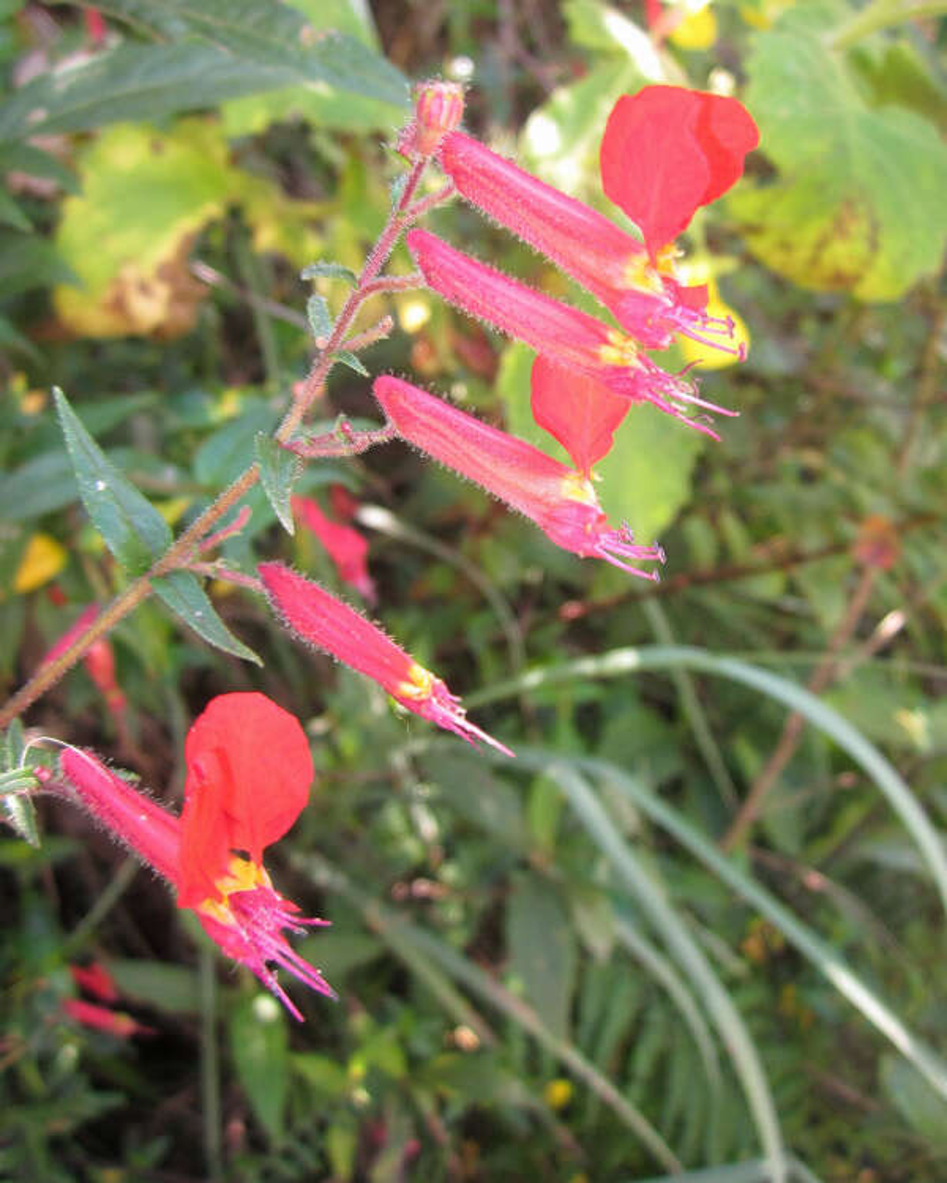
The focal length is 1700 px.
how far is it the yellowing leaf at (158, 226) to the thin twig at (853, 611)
The thin twig at (853, 611) lies at a distance from the yellowing leaf at (158, 226) of about 0.119 m.
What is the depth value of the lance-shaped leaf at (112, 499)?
The lance-shaped leaf at (112, 499) sits 0.137 m from the camera.
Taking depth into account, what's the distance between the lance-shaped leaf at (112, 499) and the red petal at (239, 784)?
The distance of the lance-shaped leaf at (112, 499) from the red petal at (239, 784) is about 0.029 m.
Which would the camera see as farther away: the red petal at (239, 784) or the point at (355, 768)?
When the red petal at (239, 784) and the point at (355, 768) are compared by camera distance, the farther is the point at (355, 768).
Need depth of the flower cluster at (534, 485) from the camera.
From the lens, the flower cluster at (534, 485) is about 0.135 m away.
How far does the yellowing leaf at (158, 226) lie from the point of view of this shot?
Seen from the camera, the yellowing leaf at (158, 226) lies at a depth of 0.230 m.
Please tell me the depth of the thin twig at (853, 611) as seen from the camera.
In this image, the depth of the thin twig at (853, 611) is roughly 0.263 m.
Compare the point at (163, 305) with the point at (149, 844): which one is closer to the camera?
The nearer to the camera, of the point at (163, 305) and the point at (149, 844), is the point at (149, 844).
